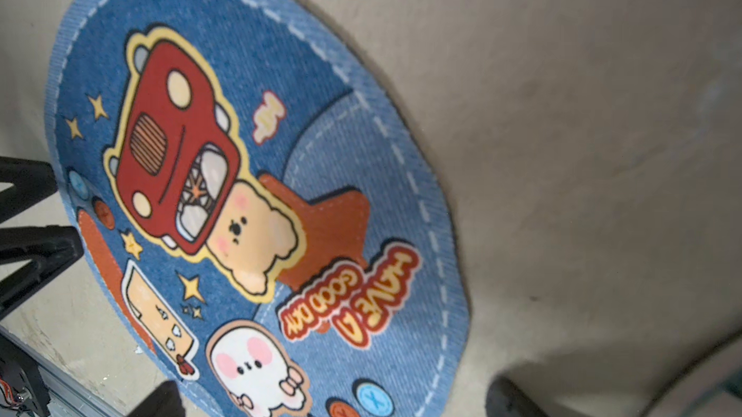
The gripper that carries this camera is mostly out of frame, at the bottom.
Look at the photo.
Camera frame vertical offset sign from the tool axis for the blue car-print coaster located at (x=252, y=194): up
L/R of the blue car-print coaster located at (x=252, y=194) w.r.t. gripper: left
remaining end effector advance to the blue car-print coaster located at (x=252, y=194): 3.6 centimetres
